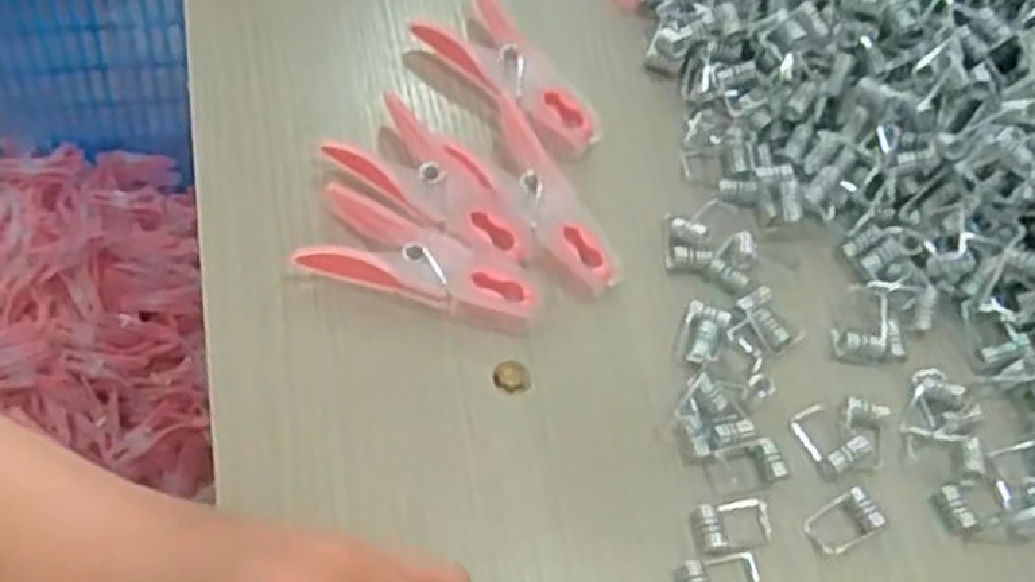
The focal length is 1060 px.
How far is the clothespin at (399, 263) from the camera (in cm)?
34.5
